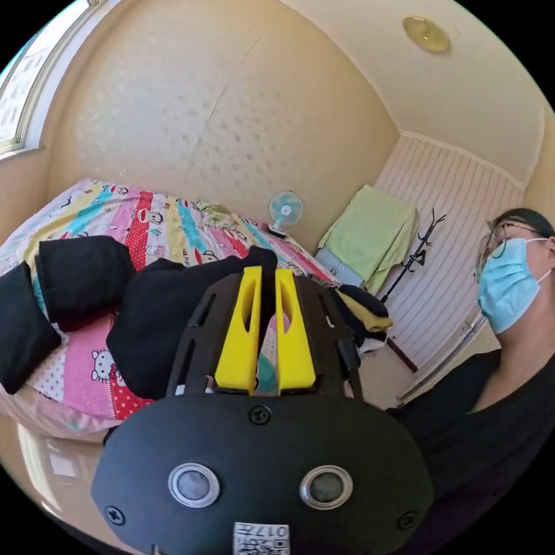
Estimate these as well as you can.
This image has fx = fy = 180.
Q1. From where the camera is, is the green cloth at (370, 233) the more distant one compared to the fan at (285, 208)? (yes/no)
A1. Yes.

